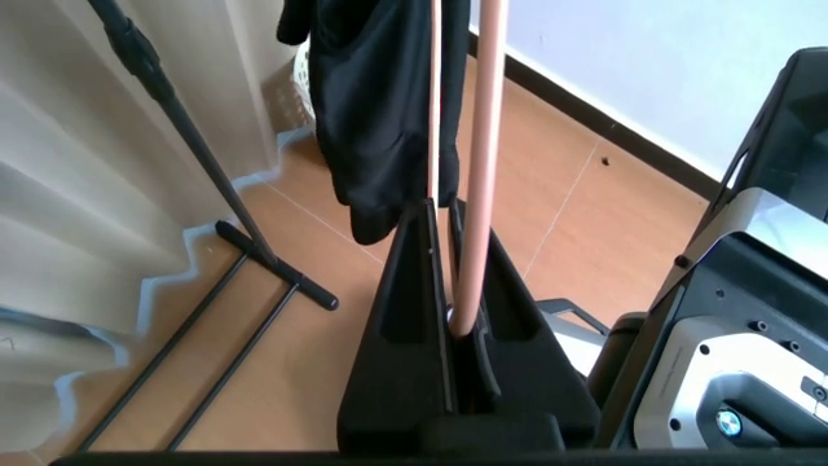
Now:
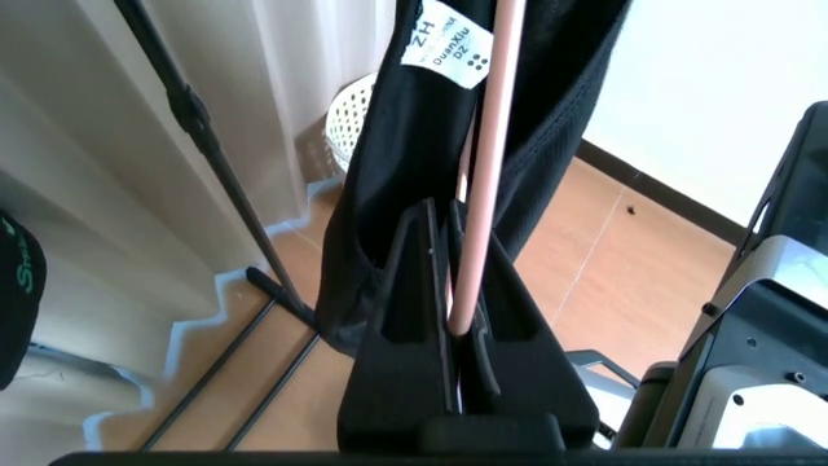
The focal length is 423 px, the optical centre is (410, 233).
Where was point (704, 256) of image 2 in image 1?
[673, 207]
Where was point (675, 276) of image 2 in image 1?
[645, 226]
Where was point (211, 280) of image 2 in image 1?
[179, 235]
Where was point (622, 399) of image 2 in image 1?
[591, 344]
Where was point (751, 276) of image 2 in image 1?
[724, 228]
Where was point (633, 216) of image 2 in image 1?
[607, 168]
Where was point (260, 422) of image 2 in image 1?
[238, 375]
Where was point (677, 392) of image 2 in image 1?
[646, 344]
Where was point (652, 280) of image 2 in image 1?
[623, 230]
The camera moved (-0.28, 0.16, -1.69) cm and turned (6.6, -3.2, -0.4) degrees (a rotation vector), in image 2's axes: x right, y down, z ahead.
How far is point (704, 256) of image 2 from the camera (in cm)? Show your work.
Match in image 1: (673, 207)
Lens distortion: small
Corrected for the turn = (673, 207) rotated by (-6.6, 3.2, 0.4) degrees = (707, 258)
Parallax in x = 707 - 704 = 3 px, too small to triangulate
Depth by eye ~ 134.2 cm
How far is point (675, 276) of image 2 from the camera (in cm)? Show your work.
Match in image 1: (645, 226)
Lens distortion: small
Corrected for the turn = (645, 226) rotated by (-6.6, 3.2, 0.4) degrees = (678, 277)
Parallax in x = 678 - 675 = 3 px, too small to triangulate
Depth by eye ~ 130.9 cm
